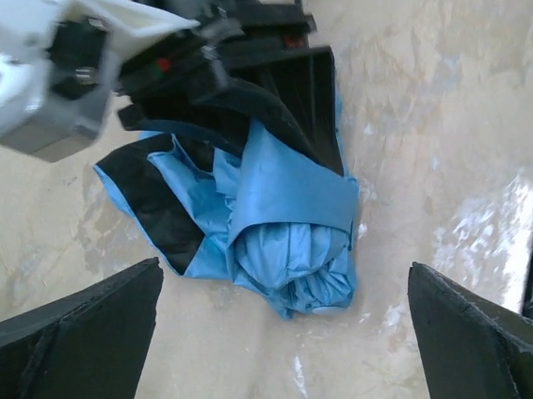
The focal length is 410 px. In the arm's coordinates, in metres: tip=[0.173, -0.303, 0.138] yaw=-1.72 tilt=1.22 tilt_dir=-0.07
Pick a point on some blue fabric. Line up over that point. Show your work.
Blue fabric: pixel (271, 204)
Where the gripper would land: (317, 300)
Error right in the picture: about -0.016 m
Error up in the picture: about 0.041 m
Picture right, in the arm's axes = (cos(yaw), sin(yaw)) = (cos(-1.72), sin(-1.72)) = (-0.149, -0.989)
Picture up, in the arm's axes = (-sin(yaw), cos(yaw)) = (0.989, -0.149)
Move = error right * picture right + error up * picture up = -0.016 * (-0.149, -0.989) + 0.041 * (0.989, -0.149) = (0.043, 0.010) m
Target = tip + move = (0.173, -0.303) + (0.043, 0.010) = (0.216, -0.293) m
Distance to move = sqrt(0.043^2 + 0.010^2) = 0.044 m
Lined up before the move (within 0.02 m)? 0.044 >= 0.02, so no
